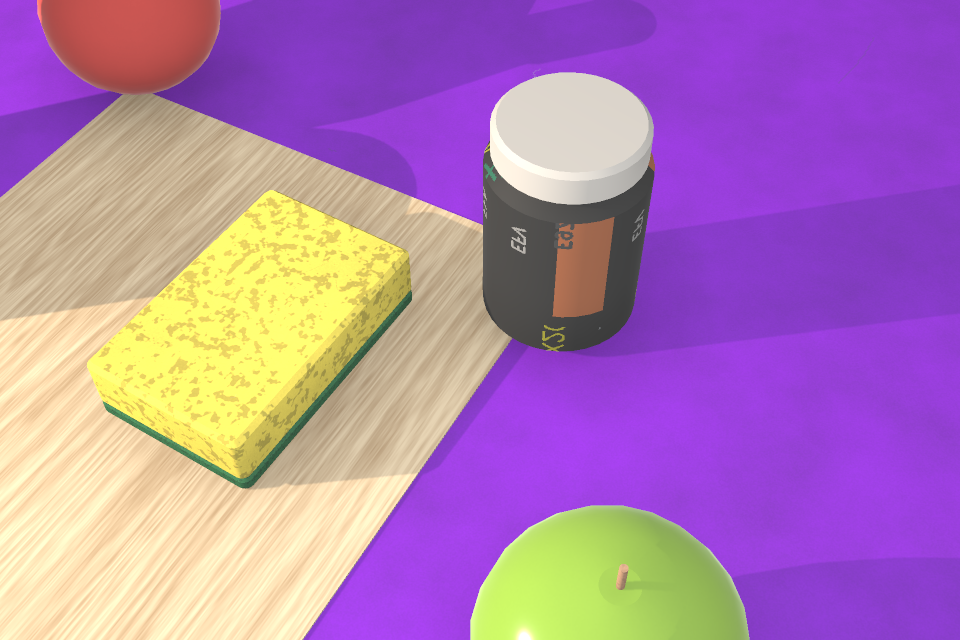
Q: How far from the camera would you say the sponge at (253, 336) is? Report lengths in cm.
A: 42.2 cm
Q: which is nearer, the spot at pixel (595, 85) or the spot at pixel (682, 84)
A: the spot at pixel (595, 85)
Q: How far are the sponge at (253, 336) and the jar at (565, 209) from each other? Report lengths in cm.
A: 12.6 cm
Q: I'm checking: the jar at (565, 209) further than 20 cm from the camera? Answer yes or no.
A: yes
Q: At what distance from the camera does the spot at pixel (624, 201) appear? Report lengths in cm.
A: 39.7 cm
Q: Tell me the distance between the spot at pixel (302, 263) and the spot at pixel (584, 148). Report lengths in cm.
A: 12.6 cm
